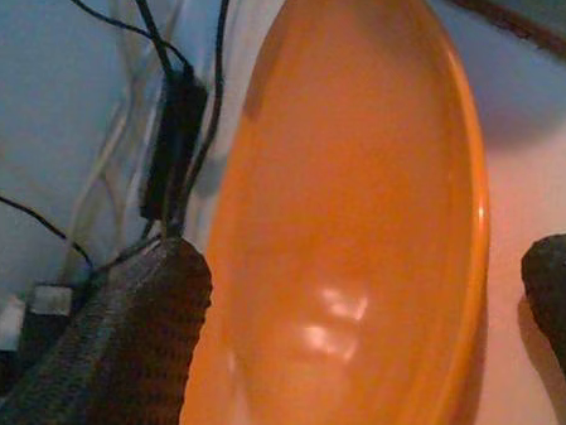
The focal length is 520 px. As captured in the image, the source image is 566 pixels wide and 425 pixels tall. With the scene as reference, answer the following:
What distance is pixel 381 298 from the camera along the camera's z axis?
0.491 ft

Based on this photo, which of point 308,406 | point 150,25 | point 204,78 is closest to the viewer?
point 308,406

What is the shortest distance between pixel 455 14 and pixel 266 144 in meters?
0.13

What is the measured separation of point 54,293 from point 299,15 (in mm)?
438

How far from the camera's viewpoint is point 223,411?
0.757 ft

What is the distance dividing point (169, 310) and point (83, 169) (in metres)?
0.46

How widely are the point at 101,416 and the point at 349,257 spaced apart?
0.373 feet

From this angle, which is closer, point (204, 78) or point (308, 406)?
point (308, 406)

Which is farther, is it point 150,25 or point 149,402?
point 150,25

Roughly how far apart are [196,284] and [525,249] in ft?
0.23

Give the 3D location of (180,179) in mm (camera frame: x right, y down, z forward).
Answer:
(-87, -28, 452)

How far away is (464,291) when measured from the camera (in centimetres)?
10.6

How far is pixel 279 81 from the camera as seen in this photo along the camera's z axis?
0.24m

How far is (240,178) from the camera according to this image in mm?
284

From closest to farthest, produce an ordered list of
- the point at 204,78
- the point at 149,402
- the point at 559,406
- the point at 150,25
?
the point at 149,402, the point at 559,406, the point at 150,25, the point at 204,78

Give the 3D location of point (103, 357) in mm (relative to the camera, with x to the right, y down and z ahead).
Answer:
(-22, 18, 66)

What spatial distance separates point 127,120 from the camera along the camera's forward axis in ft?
1.58

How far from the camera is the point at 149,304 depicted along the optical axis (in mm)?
76

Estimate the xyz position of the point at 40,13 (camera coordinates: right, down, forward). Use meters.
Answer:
(-0.185, -0.153, 0.413)

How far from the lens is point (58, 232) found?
53.9cm

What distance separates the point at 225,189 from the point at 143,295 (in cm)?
22.8

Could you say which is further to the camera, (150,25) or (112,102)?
(112,102)

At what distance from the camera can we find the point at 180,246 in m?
0.10
